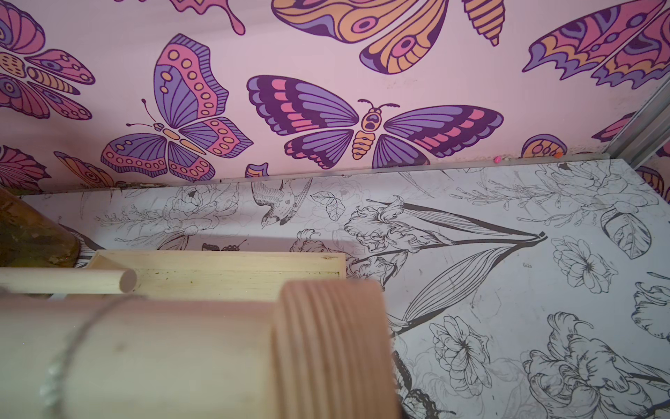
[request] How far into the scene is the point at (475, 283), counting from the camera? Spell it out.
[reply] Twenty-seven centimetres.
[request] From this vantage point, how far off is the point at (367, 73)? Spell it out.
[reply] Thirty-two centimetres.
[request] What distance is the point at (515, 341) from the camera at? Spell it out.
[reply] Twenty-four centimetres.
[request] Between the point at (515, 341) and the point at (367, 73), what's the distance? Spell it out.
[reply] Thirty-three centimetres.
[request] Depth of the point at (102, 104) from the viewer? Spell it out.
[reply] Thirty-six centimetres.
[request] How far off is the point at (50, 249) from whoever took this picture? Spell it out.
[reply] Thirty-five centimetres.
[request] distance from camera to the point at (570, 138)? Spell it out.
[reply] Thirty-seven centimetres.
